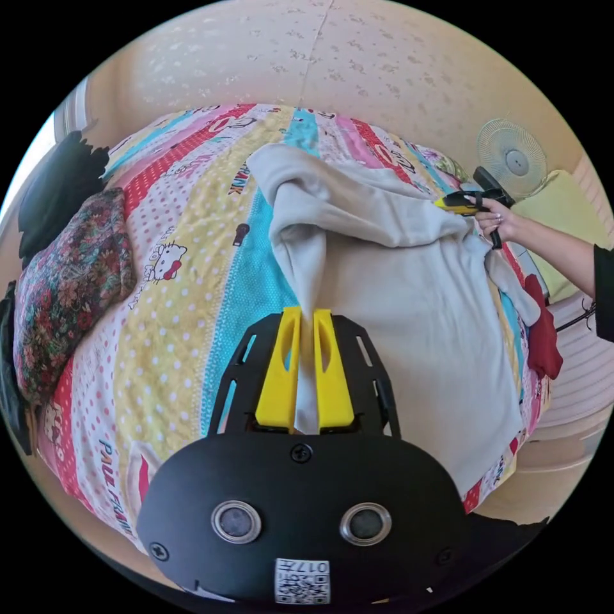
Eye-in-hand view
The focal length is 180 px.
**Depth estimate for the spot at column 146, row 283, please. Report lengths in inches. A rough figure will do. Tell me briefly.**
Along the camera's viewing axis, the spot at column 146, row 283 is 7 in out.

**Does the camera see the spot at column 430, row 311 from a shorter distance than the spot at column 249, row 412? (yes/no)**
No

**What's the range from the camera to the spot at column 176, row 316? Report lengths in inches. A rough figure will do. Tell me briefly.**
The distance from the camera to the spot at column 176, row 316 is 7 in.

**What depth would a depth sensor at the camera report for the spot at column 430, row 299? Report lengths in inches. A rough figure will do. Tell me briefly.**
In this image, the depth of the spot at column 430, row 299 is roughly 11 in.

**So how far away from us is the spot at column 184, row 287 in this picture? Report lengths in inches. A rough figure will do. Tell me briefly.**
The spot at column 184, row 287 appears at a camera distance of 7 in.

